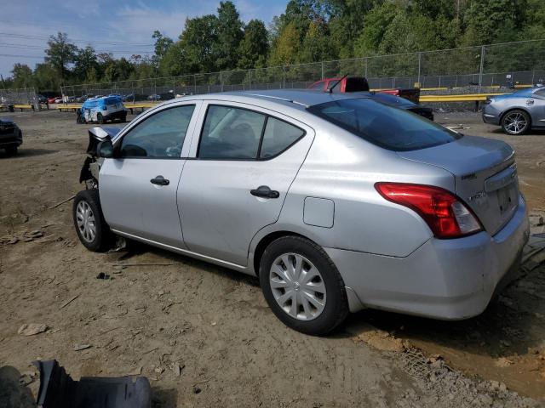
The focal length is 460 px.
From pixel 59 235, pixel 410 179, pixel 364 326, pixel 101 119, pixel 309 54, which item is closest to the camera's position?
pixel 410 179

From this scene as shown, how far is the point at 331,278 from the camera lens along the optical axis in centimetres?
291

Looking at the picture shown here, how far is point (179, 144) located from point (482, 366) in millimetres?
2760

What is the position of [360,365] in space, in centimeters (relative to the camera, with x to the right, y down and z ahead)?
(55, 101, 288)

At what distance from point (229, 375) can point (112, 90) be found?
46.3 metres

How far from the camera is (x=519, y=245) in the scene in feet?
9.93

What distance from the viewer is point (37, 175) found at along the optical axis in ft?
32.7

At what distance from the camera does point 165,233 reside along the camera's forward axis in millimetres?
3975

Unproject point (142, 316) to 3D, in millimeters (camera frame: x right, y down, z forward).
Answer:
(-1021, 887, 3623)

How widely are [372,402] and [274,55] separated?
79.7m

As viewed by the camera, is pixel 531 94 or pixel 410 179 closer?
pixel 410 179

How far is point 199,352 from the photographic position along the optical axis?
3.11 meters

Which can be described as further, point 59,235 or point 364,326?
point 59,235

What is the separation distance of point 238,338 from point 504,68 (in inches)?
952

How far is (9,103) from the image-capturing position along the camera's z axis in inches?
2133

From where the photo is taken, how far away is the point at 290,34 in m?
78.1

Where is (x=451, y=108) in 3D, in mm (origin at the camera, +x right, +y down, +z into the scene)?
(8563, -4576, 22016)

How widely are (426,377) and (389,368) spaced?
0.22 m

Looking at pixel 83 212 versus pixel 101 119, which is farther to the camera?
pixel 101 119

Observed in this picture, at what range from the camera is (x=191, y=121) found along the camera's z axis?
3.80 meters

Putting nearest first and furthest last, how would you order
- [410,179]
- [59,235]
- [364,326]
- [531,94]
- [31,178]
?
[410,179] → [364,326] → [59,235] → [31,178] → [531,94]

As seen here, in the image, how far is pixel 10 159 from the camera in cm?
1282

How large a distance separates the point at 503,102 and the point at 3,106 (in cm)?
5433
